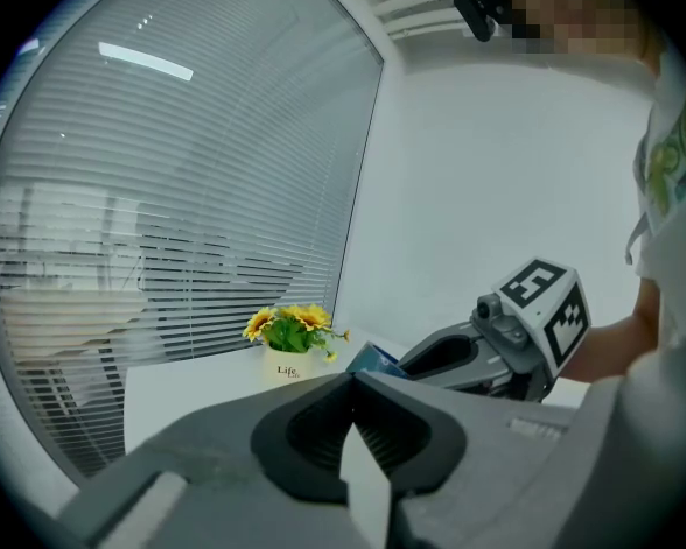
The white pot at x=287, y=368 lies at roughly 34.2 cm from the camera.
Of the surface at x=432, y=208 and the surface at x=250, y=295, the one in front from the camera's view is the surface at x=250, y=295.
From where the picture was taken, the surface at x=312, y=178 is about 57.3 cm away.
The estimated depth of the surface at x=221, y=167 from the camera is 34.9 cm.
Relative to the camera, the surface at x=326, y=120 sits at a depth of 54.7 cm.
